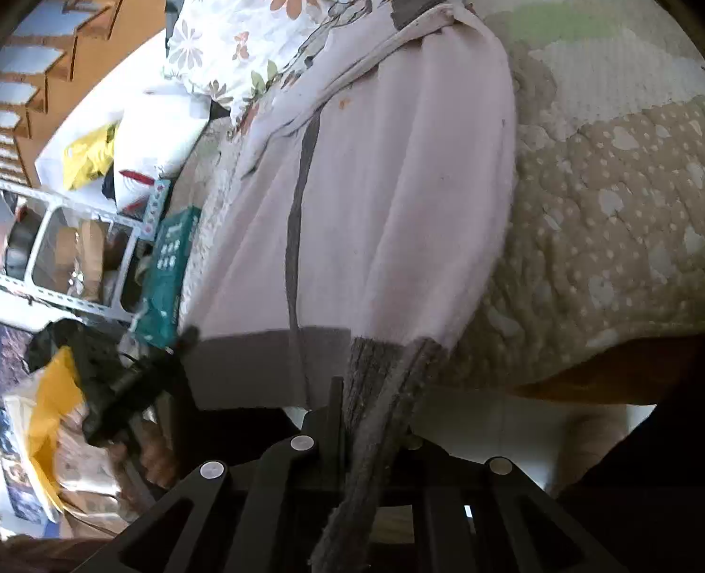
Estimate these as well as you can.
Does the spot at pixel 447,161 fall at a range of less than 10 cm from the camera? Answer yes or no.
no

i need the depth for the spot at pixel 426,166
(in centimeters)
12.2 cm

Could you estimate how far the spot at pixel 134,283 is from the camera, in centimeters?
94.6 cm

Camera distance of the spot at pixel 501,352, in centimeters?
10.9 cm

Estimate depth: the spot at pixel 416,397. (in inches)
3.2 in

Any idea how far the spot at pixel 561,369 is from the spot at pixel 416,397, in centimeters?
6.3 cm

